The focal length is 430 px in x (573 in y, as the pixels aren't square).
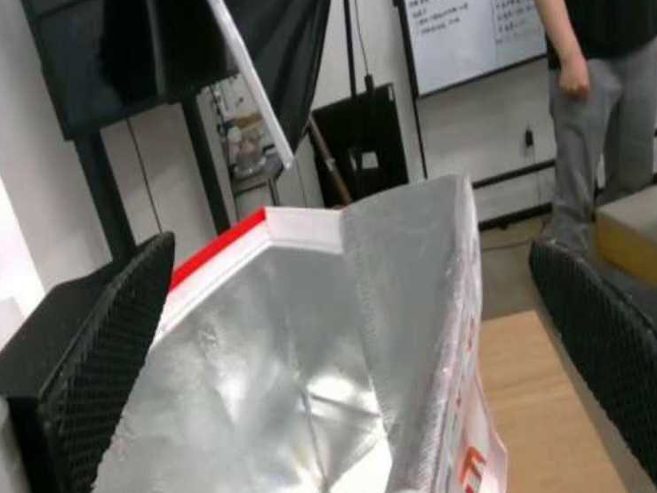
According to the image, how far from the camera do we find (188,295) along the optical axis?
1.203 feet

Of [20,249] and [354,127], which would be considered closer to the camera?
[20,249]

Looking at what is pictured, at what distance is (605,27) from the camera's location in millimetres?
1403

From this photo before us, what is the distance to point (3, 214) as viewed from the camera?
2.439 ft

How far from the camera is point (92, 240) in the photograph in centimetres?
92.0

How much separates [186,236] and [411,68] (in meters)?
1.51

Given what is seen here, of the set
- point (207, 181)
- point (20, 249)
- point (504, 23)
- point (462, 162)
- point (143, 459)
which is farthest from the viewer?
point (462, 162)

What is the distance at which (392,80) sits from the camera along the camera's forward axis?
2480mm

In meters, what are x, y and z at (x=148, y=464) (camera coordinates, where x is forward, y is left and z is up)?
(0.343, 0.145, -0.131)

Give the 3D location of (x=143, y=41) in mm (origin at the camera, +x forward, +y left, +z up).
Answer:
(921, 409, 340)

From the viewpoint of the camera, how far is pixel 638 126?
154.8cm

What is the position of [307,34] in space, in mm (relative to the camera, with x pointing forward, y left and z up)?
(1230, 63, 462)

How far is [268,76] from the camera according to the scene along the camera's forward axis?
118.6 cm

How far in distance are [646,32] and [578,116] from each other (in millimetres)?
277

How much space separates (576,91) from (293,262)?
1365 mm

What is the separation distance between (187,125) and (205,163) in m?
0.11

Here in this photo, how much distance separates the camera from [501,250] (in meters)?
2.52

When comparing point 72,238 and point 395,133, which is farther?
point 395,133

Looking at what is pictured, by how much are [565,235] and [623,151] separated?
302 millimetres

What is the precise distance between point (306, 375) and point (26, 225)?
64.8 cm

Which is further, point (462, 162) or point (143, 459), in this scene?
point (462, 162)

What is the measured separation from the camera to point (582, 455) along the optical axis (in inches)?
17.99

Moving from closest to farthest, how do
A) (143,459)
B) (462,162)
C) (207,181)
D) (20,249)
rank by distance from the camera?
(143,459)
(20,249)
(207,181)
(462,162)
